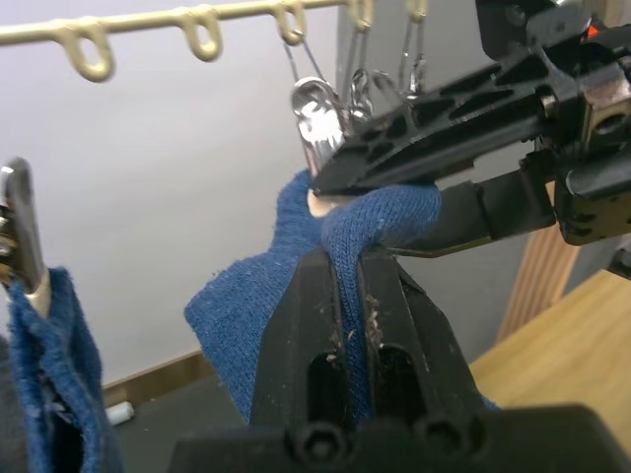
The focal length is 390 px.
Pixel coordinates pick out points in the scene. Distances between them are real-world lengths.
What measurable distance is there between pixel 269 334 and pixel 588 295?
0.478 m

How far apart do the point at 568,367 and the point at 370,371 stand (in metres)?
0.361

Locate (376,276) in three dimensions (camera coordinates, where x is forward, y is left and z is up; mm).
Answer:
(82, -12, -9)

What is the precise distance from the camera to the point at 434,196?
11.8cm

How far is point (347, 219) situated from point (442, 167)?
3.7 cm

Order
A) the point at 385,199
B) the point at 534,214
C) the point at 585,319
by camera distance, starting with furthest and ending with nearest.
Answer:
the point at 585,319 → the point at 534,214 → the point at 385,199

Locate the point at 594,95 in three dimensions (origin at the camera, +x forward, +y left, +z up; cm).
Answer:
(10.0, -7.1, 3.6)

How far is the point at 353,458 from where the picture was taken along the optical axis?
50mm

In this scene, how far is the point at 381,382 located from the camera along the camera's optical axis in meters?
0.066

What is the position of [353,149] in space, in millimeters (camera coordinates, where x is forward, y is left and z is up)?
(133, -12, 29)

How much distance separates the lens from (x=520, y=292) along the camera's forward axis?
43.6cm

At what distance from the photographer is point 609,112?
101 millimetres

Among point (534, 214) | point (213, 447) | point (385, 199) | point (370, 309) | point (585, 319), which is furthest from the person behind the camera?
point (585, 319)

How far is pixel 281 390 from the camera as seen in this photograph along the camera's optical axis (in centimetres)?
6.2

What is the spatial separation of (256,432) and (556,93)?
4.23 inches

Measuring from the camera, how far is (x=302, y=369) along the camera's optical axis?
0.064m

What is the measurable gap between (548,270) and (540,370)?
132mm

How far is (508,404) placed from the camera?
0.312 metres

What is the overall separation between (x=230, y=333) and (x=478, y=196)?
0.115m

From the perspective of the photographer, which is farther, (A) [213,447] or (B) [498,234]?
(B) [498,234]

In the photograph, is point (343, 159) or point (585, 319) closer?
point (343, 159)

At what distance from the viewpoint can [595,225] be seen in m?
0.132
